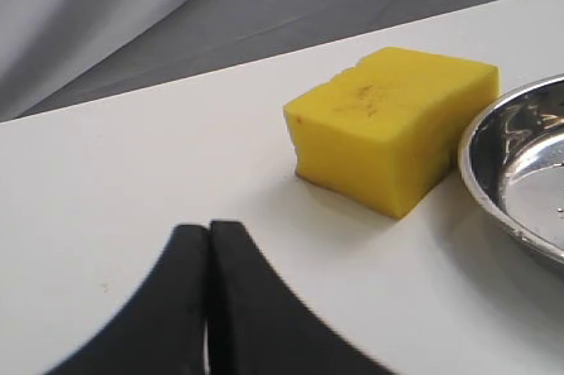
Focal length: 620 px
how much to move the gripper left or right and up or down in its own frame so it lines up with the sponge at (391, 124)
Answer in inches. right 4.6 in, down 2.5 in
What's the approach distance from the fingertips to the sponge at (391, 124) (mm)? 269 mm
